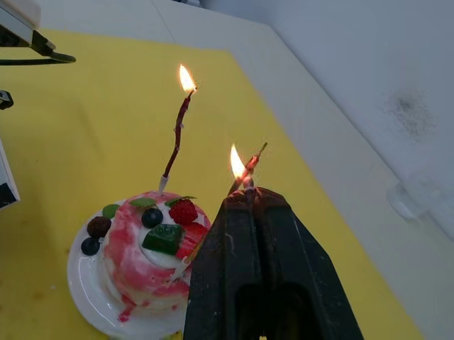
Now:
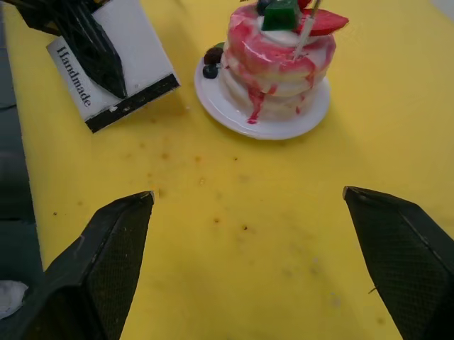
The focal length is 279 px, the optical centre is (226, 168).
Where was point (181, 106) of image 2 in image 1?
[45, 285]
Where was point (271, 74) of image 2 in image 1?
[144, 293]
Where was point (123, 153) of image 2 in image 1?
out of view
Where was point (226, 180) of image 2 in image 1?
out of view
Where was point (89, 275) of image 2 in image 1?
on the gripper
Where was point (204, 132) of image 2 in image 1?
[65, 324]
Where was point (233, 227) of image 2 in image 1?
out of view
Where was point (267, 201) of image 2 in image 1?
out of view
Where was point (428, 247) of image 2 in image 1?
on the gripper
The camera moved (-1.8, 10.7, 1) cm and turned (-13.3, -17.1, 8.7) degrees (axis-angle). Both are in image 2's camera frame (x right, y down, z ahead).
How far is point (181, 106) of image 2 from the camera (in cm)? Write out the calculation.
Match in image 1: (45, 285)
Lens distortion: small
Corrected for the turn = (45, 285) rotated by (13.3, 17.1, -8.7) degrees = (165, 221)
Disparity in y = 221 - 106 = 115 px
Pixels from centre = 221 - 168 = 53 px
Depth = (focal length × move down - pixels from centre × move ahead) / disparity = (279 × 10.7 - 53 × 1) / 115 = (2985.3 - 53) / 115 = 2932.3 / 115 = 25.5 cm
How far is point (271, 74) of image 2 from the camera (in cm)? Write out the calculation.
Match in image 1: (144, 293)
Lens distortion: small
Corrected for the turn = (144, 293) rotated by (13.3, 17.1, -8.7) degrees = (245, 222)
Disparity in y = 222 - 74 = 148 px
Pixels from centre = 222 - 168 = 54 px
Depth = (focal length × move down - pixels from centre × move ahead) / disparity = (279 × 10.7 - 54 × 1) / 148 = (2985.3 - 54) / 148 = 2931.3 / 148 = 19.8 cm
